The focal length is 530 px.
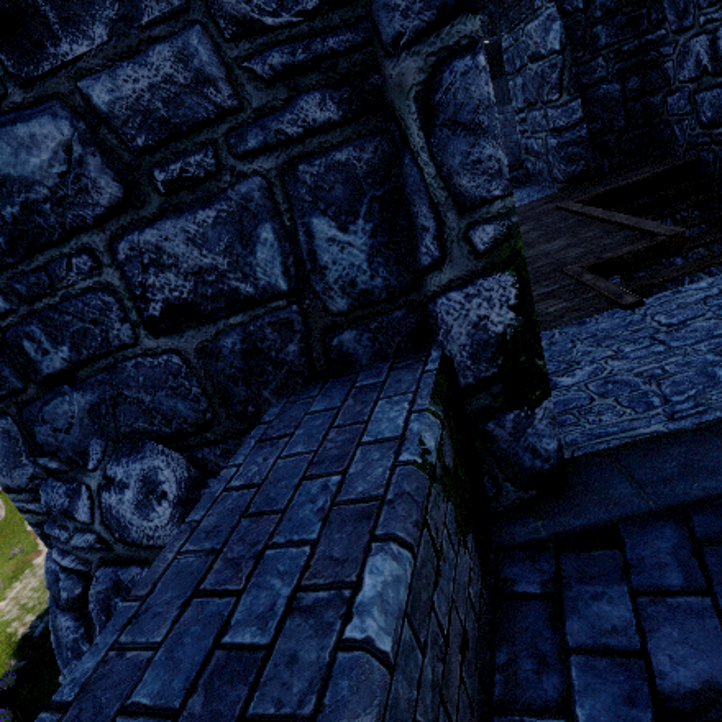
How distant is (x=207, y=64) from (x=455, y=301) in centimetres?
151

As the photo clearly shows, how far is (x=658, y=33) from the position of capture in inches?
362

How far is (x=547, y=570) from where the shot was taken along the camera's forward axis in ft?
8.30

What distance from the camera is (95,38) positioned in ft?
7.70

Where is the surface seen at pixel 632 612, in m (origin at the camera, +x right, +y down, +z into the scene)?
(1.13, 1.06, 2.18)

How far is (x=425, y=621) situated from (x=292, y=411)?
1360mm

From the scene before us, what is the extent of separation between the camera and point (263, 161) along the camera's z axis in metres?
2.54

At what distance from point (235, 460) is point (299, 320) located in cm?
84

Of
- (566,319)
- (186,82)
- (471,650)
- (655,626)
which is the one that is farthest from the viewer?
(566,319)

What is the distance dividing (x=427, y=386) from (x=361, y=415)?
1.07ft

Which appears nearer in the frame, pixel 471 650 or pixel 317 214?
pixel 471 650

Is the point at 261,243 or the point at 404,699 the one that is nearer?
the point at 404,699

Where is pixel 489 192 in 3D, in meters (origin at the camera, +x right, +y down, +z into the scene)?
(0.55, -0.71, 2.42)

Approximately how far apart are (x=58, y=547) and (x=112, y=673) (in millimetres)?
2223

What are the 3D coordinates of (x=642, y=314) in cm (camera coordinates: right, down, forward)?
(232, -36, 463)

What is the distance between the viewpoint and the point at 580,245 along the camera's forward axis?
6.87 meters

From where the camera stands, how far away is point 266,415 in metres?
2.70

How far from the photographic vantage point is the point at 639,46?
956cm

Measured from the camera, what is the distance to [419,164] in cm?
239

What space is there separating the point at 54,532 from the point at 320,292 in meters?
2.26

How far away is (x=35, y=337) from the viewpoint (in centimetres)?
279

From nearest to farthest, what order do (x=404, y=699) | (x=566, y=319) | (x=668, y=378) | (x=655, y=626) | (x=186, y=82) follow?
(x=404, y=699), (x=655, y=626), (x=186, y=82), (x=668, y=378), (x=566, y=319)

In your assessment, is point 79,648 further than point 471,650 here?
Yes
